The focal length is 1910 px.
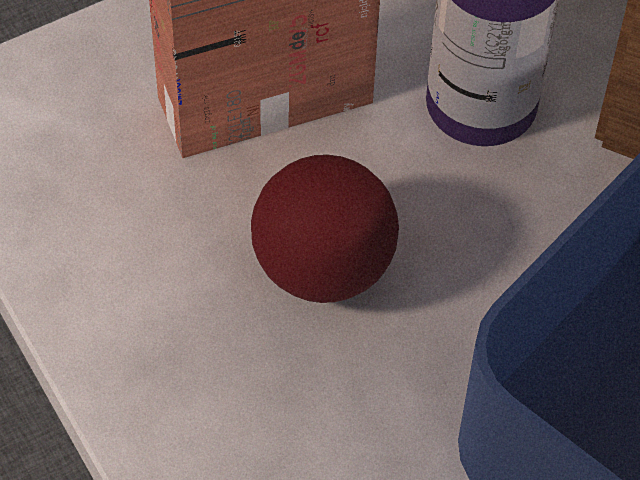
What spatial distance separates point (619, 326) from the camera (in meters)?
0.869

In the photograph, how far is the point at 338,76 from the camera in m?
0.907

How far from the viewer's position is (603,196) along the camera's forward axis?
804 millimetres

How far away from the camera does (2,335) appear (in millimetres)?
1735

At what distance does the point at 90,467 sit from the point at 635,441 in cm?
24.2

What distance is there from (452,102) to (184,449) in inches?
8.30

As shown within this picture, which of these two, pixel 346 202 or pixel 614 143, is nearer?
pixel 346 202

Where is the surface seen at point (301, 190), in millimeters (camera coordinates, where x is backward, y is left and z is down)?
(-831, 8, -22)

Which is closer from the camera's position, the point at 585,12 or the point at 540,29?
the point at 540,29

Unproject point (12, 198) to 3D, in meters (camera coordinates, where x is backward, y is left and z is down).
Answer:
(-0.904, 0.146, -0.020)

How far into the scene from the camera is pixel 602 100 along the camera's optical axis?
3.087 ft

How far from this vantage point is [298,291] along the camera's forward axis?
2.771 ft

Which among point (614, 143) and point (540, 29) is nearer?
point (540, 29)

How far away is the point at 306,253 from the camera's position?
32.60 inches

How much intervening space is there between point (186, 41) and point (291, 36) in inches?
2.07

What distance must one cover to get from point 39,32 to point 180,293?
0.556 ft

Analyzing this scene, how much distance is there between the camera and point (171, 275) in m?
0.883
